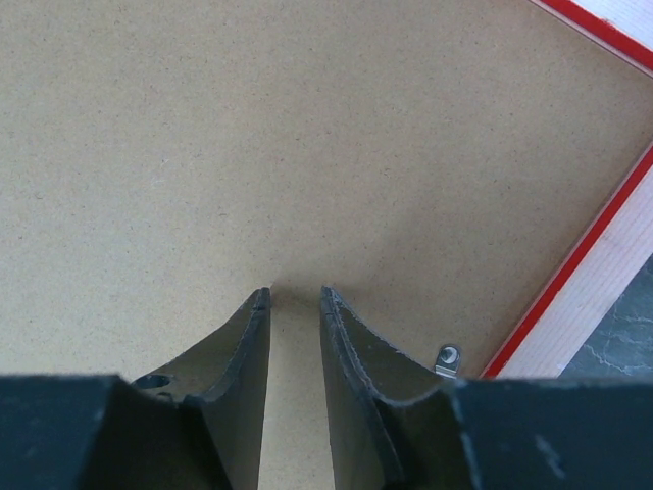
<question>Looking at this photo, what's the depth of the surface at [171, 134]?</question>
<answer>I'd say 151 mm.</answer>
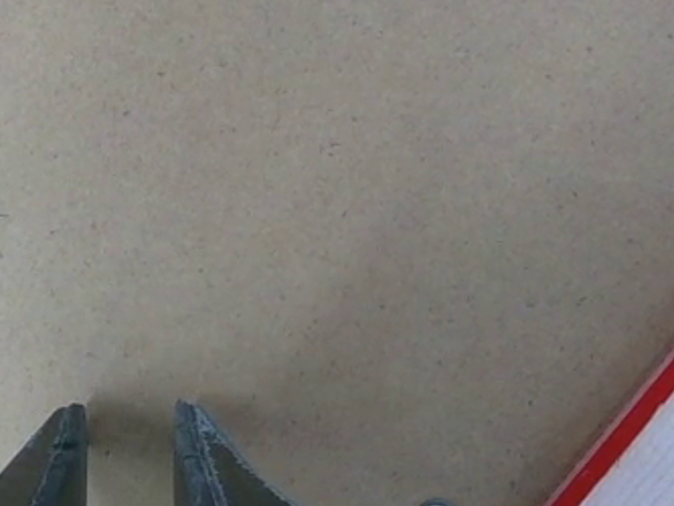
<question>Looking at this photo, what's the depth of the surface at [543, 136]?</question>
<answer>I'd say 159 mm.</answer>
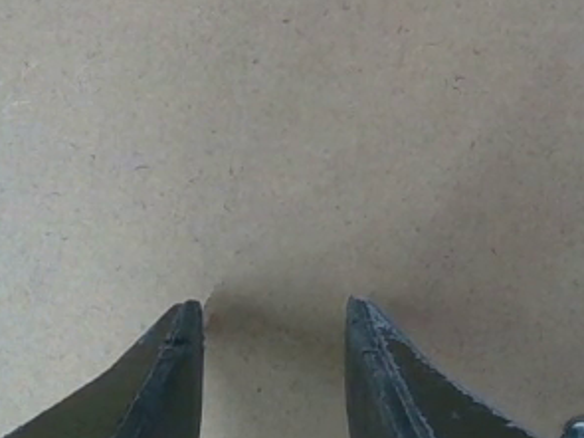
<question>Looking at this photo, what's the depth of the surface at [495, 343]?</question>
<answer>I'd say 154 mm.</answer>
